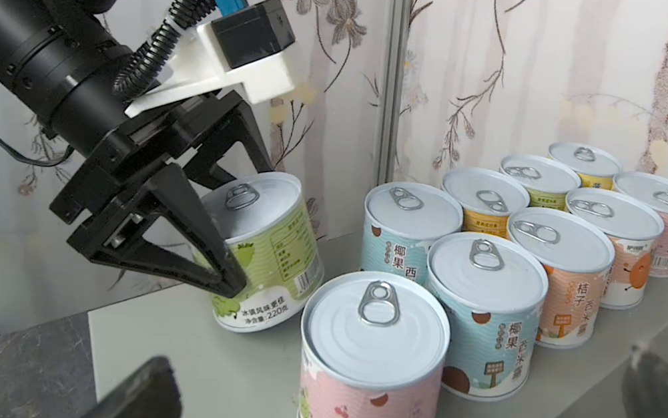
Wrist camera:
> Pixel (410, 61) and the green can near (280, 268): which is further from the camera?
pixel (410, 61)
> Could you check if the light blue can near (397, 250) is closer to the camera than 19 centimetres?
no
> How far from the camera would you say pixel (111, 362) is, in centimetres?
30 centimetres
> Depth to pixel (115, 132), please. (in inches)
10 inches
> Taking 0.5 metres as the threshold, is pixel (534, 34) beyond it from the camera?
yes
